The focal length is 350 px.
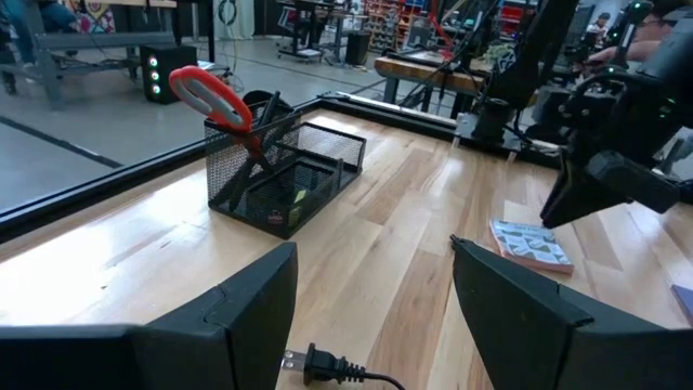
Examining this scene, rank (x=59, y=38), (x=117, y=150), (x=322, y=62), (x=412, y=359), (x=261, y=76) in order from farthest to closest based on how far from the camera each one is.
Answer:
(x=322, y=62) > (x=261, y=76) > (x=59, y=38) > (x=117, y=150) > (x=412, y=359)

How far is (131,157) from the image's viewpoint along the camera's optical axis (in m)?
2.07

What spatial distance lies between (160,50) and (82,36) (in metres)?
0.55

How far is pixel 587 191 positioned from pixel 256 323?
0.34m

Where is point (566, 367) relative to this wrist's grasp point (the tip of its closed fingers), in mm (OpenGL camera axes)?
(27, -10, 50)

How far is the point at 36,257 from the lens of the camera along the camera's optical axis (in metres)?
0.28

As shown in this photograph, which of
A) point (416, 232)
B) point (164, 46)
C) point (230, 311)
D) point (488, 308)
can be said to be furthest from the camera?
point (164, 46)

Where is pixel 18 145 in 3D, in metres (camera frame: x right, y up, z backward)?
(-1.921, 0.304, -2.020)

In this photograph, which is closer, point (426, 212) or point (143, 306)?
point (143, 306)

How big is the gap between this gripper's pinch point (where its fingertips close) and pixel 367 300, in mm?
187

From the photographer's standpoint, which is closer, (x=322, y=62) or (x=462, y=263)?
(x=462, y=263)

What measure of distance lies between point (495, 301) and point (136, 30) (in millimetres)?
3988

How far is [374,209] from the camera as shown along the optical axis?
0.41m

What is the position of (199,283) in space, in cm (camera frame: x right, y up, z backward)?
(-11.8, -6.7, -27.6)

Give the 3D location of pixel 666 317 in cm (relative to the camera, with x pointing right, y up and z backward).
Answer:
(28.5, -10.8, -31.2)

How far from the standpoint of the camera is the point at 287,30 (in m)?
4.41

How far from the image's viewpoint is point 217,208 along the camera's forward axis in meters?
0.37

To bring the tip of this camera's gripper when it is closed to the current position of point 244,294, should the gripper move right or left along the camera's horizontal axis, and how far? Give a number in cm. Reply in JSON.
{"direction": "left", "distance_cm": 3.1}

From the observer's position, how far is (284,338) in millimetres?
89

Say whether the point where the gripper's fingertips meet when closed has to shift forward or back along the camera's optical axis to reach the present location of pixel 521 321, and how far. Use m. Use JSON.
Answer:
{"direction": "back", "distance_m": 0.038}

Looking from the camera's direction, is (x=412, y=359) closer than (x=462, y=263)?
No

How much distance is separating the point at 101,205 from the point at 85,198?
1.5 cm

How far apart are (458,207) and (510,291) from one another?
0.38 metres

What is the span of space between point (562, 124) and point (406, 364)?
10.00 inches

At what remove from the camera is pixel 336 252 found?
33.3 cm

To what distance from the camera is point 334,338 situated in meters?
0.25

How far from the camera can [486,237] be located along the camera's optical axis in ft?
1.28
